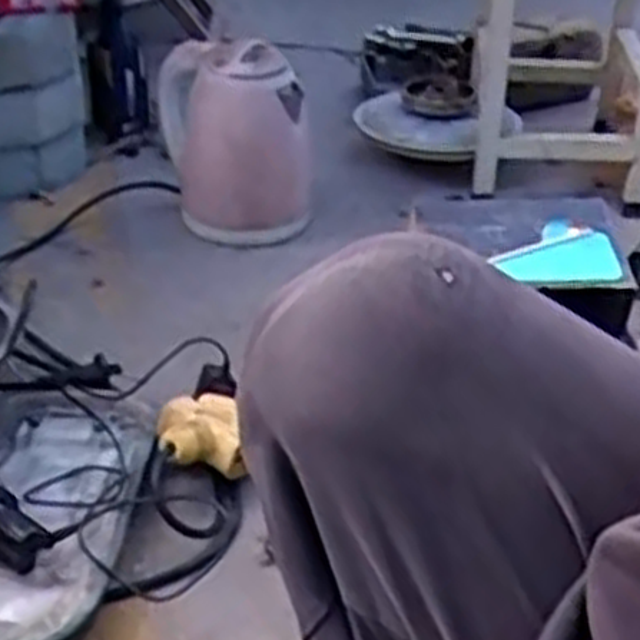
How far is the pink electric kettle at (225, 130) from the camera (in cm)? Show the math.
Edge pixels: (234, 39), (234, 245)
True span ≈ 24.9 cm
Span in the image = 245 − 39 = 206 px
Focal length ≈ 1120 px
Depth = focal length × true span ÷ span in the image = 1120 × 24.9 ÷ 206 = 135.4 cm
